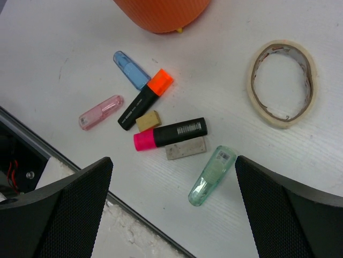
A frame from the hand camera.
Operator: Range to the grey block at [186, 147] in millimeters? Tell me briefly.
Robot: It's roughly 282mm from the lens.
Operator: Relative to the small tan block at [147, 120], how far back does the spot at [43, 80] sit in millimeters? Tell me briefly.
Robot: 103mm behind.
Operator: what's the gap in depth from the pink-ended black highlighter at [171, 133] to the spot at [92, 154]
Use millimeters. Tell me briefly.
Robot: About 57mm.
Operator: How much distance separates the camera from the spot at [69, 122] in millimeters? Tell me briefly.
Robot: 369mm from the camera.
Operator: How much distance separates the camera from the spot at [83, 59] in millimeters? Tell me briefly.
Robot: That's 378mm.
